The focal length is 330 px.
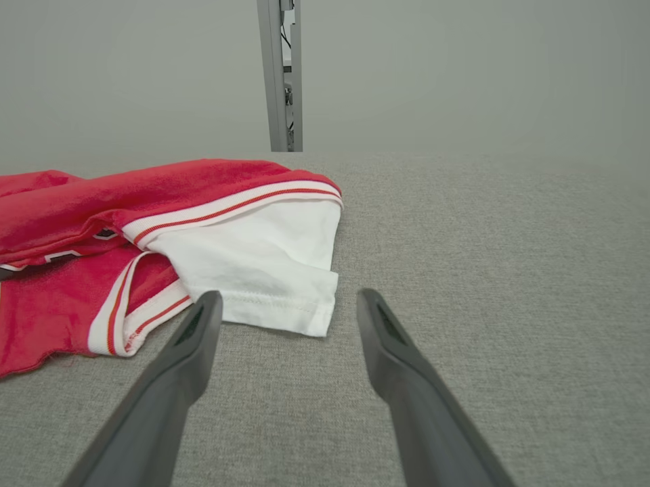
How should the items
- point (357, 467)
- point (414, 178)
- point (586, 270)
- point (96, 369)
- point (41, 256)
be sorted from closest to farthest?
1. point (357, 467)
2. point (96, 369)
3. point (41, 256)
4. point (586, 270)
5. point (414, 178)

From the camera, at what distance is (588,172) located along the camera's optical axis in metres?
0.377

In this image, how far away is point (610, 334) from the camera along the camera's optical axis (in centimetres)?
19.1

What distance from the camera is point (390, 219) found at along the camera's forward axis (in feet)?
0.885

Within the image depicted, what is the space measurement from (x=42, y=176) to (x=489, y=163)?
1.400 ft

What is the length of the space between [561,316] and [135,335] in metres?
0.235

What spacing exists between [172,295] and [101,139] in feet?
2.153

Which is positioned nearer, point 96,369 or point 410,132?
point 96,369

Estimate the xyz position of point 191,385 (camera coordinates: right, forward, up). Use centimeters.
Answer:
(-3.1, 7.3, -3.3)

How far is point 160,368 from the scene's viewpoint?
6.8 cm

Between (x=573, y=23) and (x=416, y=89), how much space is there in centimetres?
25.0

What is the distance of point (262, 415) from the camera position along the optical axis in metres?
0.141

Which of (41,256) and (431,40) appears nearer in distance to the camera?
(41,256)

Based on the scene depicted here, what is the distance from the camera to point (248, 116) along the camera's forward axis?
2.166 feet

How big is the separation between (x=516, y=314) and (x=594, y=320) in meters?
0.044

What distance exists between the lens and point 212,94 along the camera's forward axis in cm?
63.3

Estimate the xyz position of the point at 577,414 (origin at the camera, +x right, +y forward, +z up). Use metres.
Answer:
(0.113, 0.153, -0.077)

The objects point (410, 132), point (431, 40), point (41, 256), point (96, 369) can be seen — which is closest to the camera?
point (96, 369)

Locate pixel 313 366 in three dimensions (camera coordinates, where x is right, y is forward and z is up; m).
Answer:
(-0.006, 0.161, -0.061)

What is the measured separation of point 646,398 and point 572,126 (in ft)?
2.164

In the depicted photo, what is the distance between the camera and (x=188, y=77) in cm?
61.2

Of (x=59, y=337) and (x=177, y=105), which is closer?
(x=59, y=337)

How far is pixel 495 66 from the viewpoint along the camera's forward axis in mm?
620
